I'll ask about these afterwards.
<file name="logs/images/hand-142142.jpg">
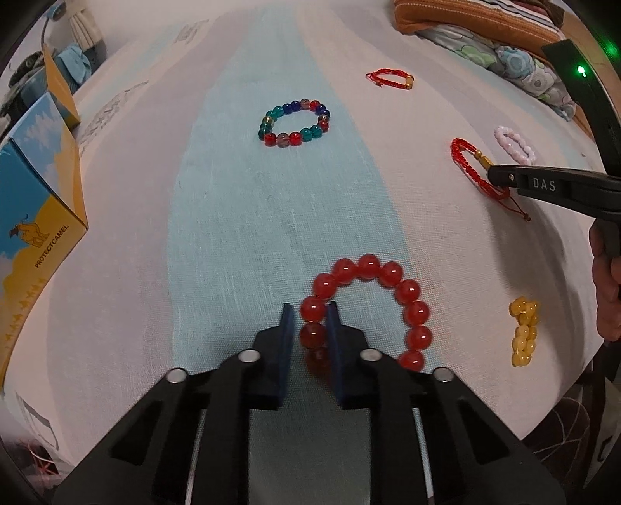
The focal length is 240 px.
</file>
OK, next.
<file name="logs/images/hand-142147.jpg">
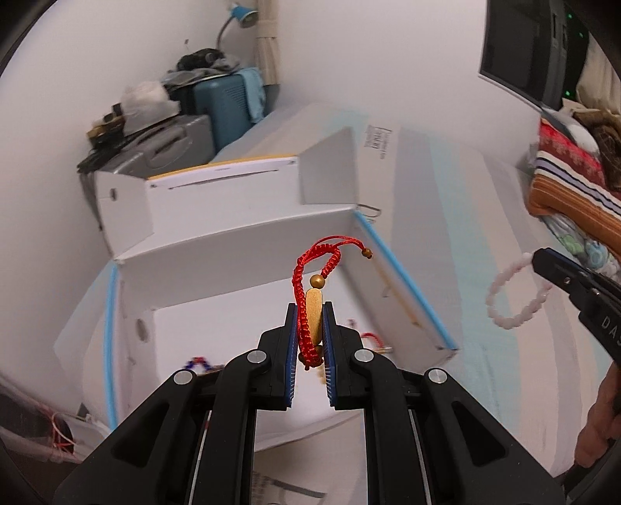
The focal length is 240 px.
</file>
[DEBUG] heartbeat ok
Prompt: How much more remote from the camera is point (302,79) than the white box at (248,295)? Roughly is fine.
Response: Approximately 58cm.

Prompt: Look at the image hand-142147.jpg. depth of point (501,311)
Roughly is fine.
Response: It's about 36cm away.

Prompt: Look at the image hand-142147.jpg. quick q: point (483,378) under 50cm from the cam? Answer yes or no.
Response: Yes

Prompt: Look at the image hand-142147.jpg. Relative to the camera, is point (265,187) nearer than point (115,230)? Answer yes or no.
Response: No

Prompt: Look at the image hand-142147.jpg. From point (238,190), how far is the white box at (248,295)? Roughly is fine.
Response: Best guess: 24cm.

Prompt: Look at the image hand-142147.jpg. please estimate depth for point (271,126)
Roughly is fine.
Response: Approximately 85cm.

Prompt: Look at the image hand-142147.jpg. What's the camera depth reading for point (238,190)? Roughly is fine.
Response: Estimated at 48cm.

